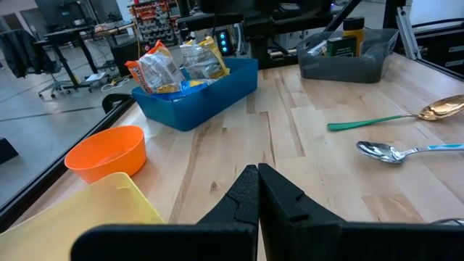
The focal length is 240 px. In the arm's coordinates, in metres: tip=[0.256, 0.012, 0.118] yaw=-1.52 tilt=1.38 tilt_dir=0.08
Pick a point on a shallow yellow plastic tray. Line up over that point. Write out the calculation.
Shallow yellow plastic tray: at (80, 210)
Spot straight below the gripper: below the picture
Gap right in the picture: about -0.190 m
Gap up in the picture: about 0.082 m
Picture right, in the arm's axes = (cos(yaw), sin(yaw)) = (cos(-1.52), sin(-1.52)) = (0.051, -0.999)
Picture up, in the arm's axes = (-sin(yaw), cos(yaw)) = (0.999, 0.051)
Move = gap right * picture right + gap up * picture up = -0.190 * (0.051, -0.999) + 0.082 * (0.999, 0.051) = (0.072, 0.194) m
Target = tip + move = (0.256, 0.012) + (0.072, 0.194) = (0.328, 0.206) m
Distance to move = sqrt(0.072^2 + 0.194^2) = 0.207 m
Lined up to begin with (within 0.02 m)? 0.207 >= 0.02, so no
